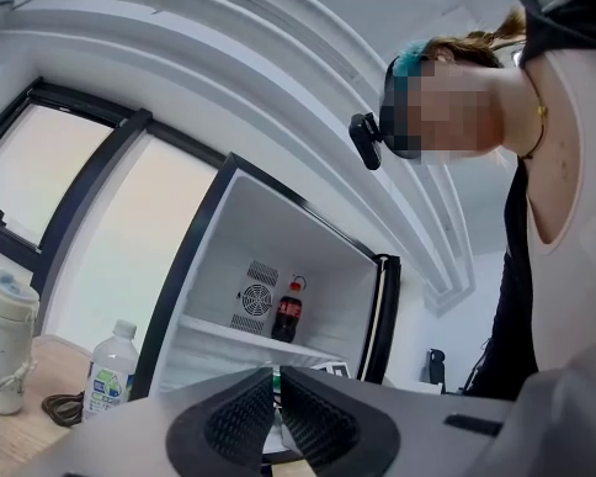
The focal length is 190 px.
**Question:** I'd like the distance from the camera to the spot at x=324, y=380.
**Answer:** 7.7 centimeters

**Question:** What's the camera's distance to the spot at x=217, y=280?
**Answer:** 40.1 centimeters

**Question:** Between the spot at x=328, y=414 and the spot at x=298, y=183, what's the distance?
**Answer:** 112.6 centimeters

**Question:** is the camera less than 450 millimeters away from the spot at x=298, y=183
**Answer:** Nope

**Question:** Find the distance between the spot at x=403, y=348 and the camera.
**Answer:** 157.4 centimeters

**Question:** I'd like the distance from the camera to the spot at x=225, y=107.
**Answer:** 75.7 centimeters

